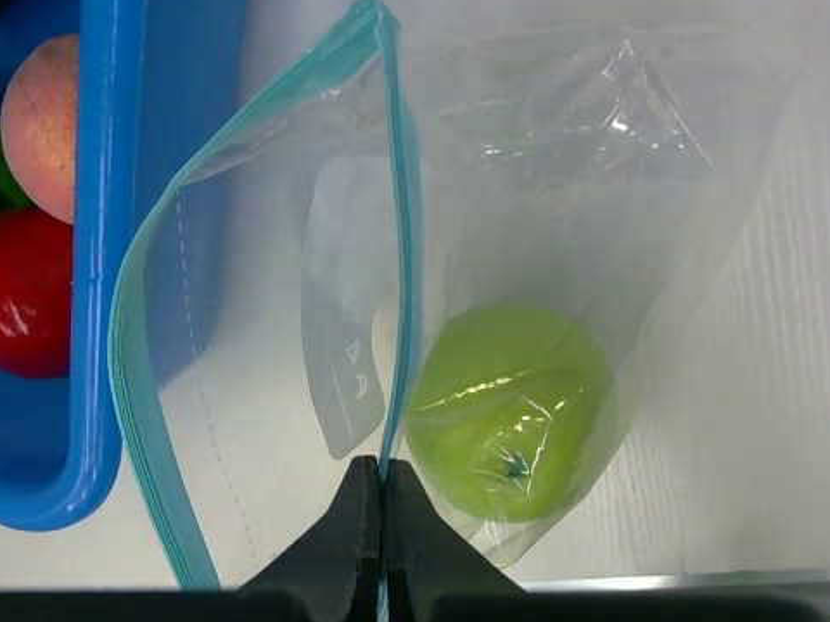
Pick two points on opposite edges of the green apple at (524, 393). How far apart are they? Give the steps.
True span ≈ 8.5 cm
Edge pixels: (465, 512), (563, 316)
Span in the image = √((563 − 465)² + (512 − 316)²) = 219 px
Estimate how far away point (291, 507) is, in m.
0.355
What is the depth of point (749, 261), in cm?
26.5
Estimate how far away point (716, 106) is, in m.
0.254
